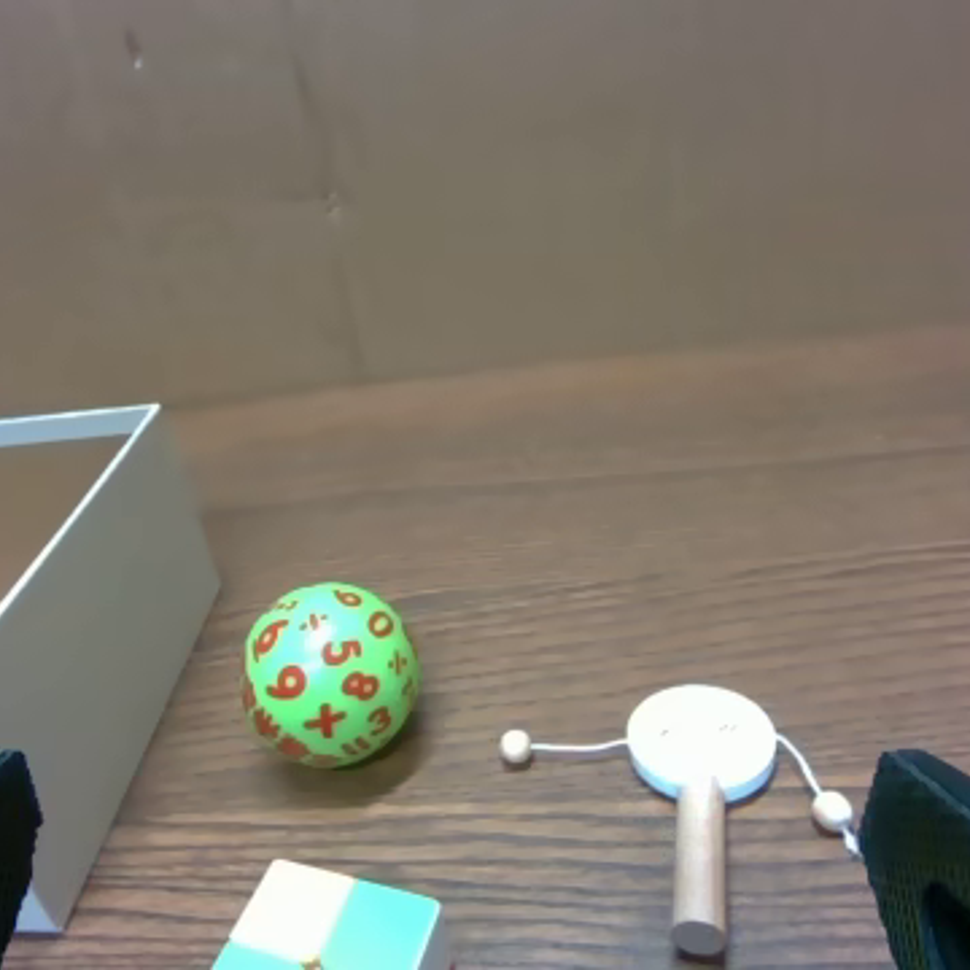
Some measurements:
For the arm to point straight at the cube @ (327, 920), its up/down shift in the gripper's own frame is 123 mm down.
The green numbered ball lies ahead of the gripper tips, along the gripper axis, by 172 mm.
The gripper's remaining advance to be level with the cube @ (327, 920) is 84 mm.
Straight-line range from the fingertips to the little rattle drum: 236 mm.
